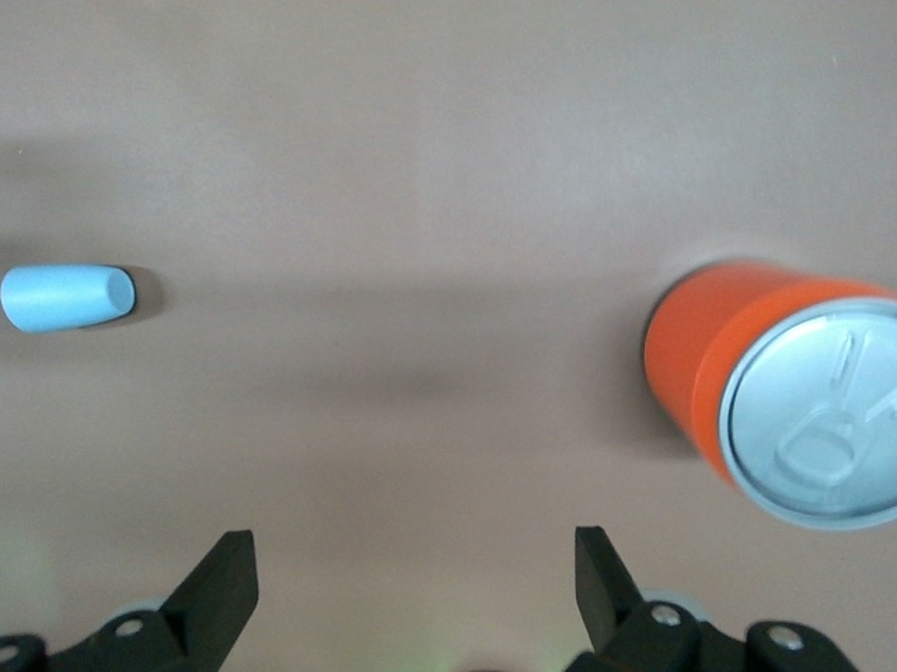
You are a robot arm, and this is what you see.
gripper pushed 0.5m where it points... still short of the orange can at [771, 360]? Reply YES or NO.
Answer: NO.
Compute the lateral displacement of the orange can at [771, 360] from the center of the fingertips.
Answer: Right 23cm.
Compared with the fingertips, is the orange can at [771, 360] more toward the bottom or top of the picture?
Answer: Top.
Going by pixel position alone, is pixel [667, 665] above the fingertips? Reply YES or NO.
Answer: NO.
